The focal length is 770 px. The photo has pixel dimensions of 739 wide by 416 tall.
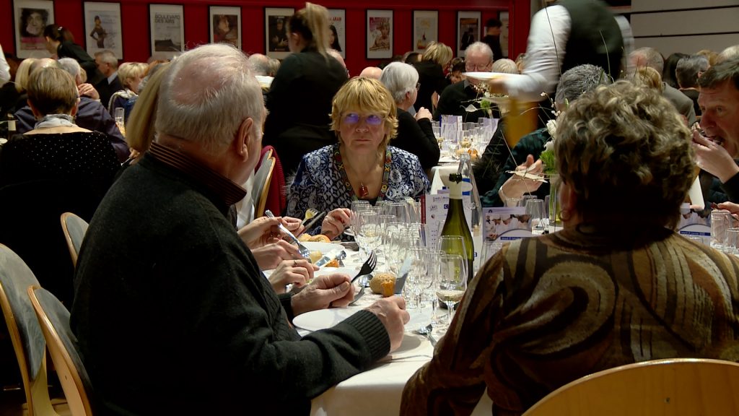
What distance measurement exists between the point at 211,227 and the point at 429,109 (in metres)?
8.37

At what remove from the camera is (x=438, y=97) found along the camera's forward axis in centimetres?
999

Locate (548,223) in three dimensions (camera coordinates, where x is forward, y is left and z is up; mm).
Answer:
(3141, -726, -63)

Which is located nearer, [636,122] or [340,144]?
[636,122]

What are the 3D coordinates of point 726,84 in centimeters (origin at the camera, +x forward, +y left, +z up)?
(322, -149, 52)

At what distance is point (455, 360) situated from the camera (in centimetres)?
142

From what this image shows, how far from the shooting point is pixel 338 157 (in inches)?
154

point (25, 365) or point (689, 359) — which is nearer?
point (689, 359)

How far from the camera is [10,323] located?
76.7 inches

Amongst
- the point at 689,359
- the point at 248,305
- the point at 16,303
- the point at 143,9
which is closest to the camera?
the point at 689,359

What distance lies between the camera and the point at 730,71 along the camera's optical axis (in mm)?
3199

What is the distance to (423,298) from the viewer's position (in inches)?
90.1

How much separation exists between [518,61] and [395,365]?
843 cm

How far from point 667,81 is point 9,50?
910 centimetres

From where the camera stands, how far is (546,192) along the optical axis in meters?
4.02

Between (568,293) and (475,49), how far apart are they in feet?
26.4

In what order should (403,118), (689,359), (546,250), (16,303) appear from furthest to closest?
1. (403,118)
2. (16,303)
3. (546,250)
4. (689,359)

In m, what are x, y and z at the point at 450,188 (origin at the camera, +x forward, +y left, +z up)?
(2.68, -0.28, 0.07)

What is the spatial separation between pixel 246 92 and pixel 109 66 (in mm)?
9069

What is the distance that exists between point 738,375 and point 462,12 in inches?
523

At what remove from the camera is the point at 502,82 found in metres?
4.08

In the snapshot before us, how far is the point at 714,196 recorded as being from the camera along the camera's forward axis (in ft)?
13.4

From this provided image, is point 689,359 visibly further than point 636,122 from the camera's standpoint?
No
